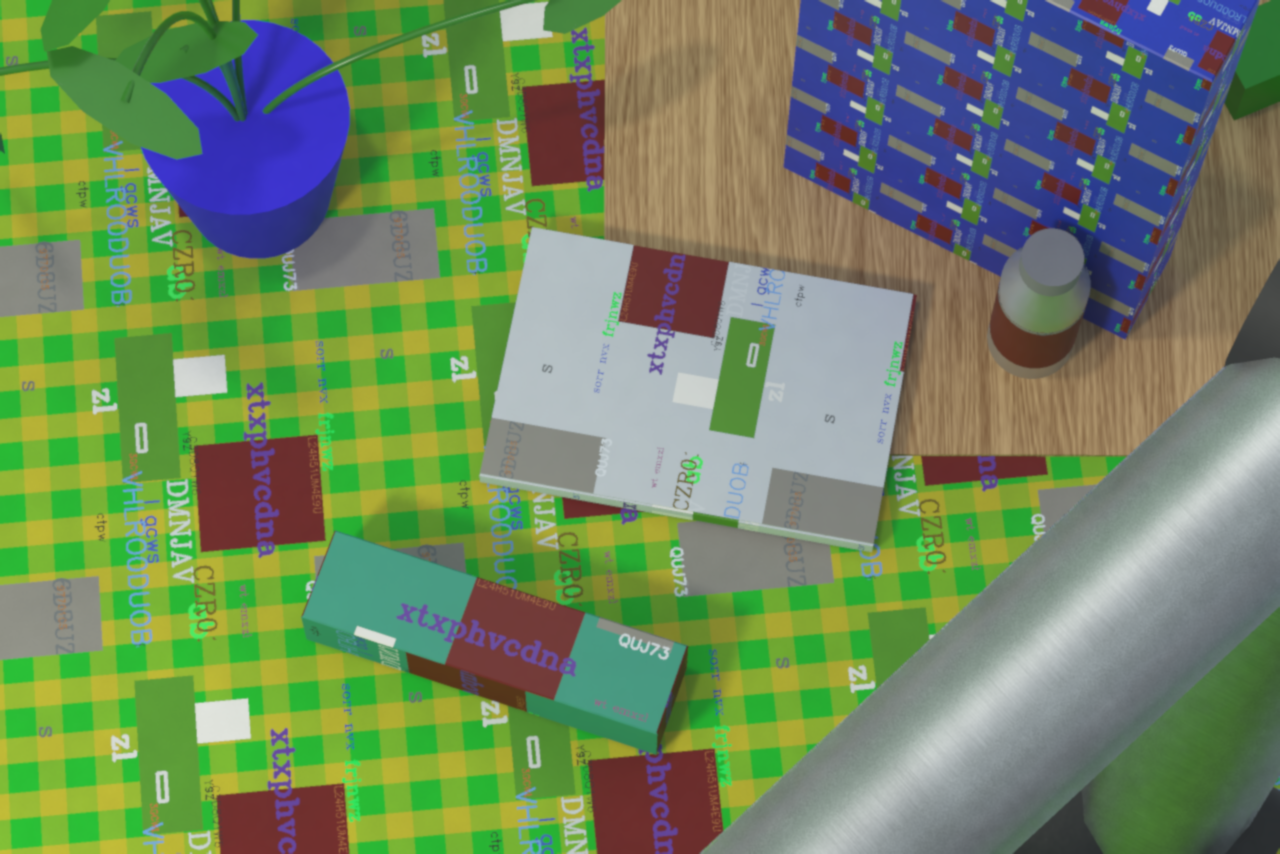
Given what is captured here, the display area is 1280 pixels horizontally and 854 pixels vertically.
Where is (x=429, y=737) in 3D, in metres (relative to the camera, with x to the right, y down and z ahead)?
(-0.103, 0.151, 1.931)

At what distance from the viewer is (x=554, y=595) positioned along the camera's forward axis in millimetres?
1957

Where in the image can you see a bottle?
(1039, 305)

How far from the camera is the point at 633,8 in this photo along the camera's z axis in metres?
2.06

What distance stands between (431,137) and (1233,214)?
16.28 inches

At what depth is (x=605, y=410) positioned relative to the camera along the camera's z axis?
197.6cm

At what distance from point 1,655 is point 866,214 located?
0.49m

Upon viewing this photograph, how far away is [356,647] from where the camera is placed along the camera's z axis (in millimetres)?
1930

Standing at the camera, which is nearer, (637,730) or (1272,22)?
(637,730)

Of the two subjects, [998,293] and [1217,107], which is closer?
[1217,107]

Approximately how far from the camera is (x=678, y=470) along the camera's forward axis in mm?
1966

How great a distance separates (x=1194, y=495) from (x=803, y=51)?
21.36 inches

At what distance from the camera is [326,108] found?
1943mm

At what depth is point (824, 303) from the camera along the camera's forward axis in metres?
2.00

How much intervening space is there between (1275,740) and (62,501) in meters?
0.66

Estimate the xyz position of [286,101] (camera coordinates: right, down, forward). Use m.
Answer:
(-0.174, -0.160, 1.944)

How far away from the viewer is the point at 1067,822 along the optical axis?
170.6 centimetres
